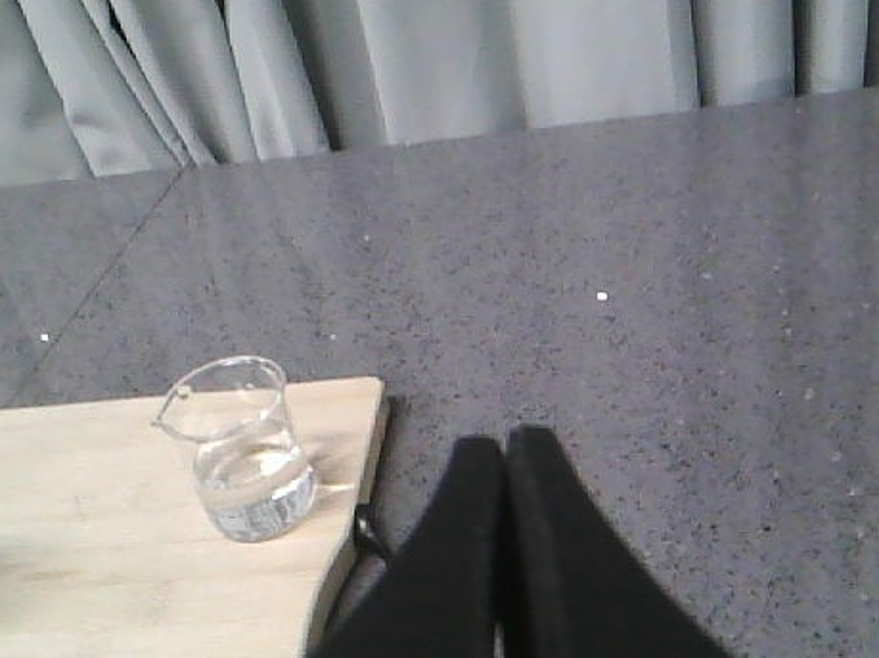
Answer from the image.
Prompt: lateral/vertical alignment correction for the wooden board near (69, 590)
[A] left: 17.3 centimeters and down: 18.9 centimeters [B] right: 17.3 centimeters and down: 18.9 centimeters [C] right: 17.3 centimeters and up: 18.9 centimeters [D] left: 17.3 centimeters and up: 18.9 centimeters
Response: A

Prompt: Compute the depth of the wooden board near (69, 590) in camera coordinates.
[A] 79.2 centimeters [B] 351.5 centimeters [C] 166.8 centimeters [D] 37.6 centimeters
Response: D

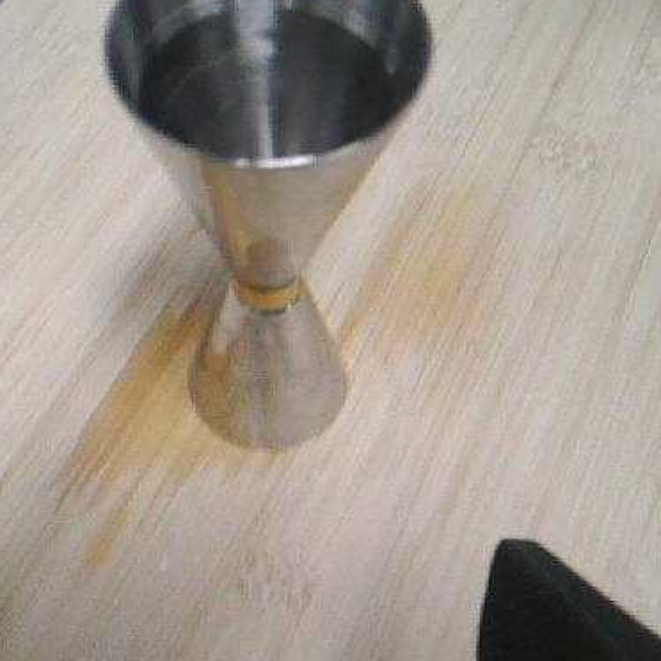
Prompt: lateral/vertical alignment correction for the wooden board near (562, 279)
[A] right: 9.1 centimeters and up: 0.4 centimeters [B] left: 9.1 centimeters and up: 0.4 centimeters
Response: A

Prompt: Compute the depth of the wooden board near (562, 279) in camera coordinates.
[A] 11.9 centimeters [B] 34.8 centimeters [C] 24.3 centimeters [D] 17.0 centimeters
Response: C

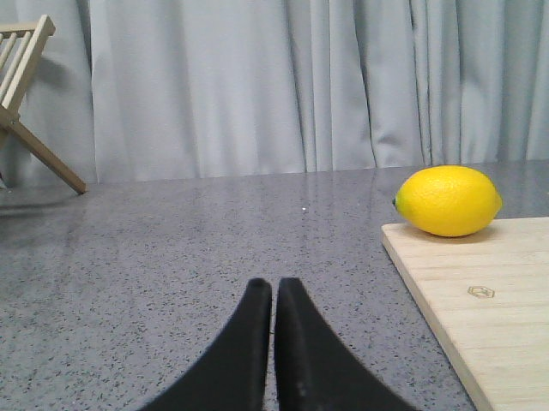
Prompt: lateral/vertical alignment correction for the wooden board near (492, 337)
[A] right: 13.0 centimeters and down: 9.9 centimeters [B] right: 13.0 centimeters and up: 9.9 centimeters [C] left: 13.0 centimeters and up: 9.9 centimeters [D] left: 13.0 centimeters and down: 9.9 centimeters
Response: A

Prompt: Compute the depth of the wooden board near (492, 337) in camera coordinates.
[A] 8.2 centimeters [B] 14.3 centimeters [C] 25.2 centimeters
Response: C

